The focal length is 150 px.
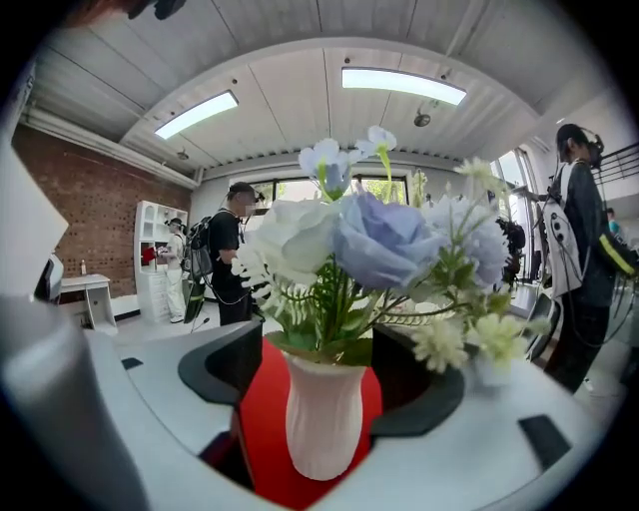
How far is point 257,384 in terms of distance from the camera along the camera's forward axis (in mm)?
277

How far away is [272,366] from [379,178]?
3306mm

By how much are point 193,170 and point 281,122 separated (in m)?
2.477

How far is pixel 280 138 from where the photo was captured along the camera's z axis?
208.6cm

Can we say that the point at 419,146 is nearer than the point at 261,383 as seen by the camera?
No

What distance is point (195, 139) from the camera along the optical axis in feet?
5.632

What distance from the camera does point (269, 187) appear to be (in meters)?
2.995

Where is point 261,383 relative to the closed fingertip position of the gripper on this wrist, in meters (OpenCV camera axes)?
(-0.127, 0.268, 0.175)

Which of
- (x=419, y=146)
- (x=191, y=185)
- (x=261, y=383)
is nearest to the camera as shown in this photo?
(x=261, y=383)

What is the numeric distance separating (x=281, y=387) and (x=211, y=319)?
2.537 meters

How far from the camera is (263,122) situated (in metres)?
1.684

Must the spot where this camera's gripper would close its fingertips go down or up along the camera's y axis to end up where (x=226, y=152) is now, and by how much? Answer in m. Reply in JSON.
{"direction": "up", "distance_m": 1.889}

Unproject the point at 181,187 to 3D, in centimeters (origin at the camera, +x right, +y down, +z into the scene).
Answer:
(-301.3, -142.6, 253.7)

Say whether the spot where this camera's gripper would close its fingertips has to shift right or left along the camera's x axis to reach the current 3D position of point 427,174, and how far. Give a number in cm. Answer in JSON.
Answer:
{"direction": "right", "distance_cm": 215.4}

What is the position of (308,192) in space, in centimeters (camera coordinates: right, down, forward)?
(-17.3, -120.2, 295.3)

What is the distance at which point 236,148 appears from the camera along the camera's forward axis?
2.197 m

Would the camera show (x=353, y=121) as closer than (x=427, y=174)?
Yes

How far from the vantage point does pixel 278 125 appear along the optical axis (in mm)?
1776

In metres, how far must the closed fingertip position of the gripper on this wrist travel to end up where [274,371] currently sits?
0.365

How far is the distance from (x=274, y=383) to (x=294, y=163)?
9.854 feet

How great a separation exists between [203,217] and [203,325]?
7.558 feet

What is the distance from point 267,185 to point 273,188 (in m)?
0.182

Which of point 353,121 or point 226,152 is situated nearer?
point 353,121

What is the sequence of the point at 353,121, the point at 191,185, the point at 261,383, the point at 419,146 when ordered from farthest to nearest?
the point at 191,185
the point at 419,146
the point at 353,121
the point at 261,383

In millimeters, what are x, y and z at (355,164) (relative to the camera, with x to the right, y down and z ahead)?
(727, -1604, 2514)

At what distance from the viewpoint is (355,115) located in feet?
5.189

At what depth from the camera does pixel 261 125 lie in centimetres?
174.0
